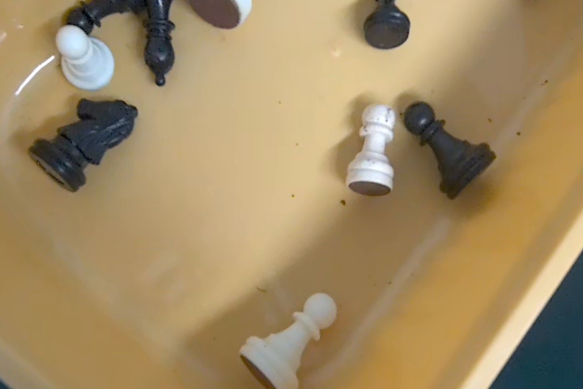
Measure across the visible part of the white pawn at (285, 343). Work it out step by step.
Physical size ≈ 3.2 cm
Opposite edges: (260, 381), (319, 293)
Apparent size = √((319 − 260)² + (381 − 293)²) = 106 px
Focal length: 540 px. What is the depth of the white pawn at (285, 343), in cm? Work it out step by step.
Distance from the camera = focal length × physical size / apparent size = 540 × 3.2 / 106 = 16.3 cm
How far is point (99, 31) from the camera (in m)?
0.18
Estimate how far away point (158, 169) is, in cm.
17.6
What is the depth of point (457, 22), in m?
0.20
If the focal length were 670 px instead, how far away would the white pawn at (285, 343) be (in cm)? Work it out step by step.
Distance from the camera = focal length × physical size / apparent size = 670 × 3.2 / 106 = 20.2 cm
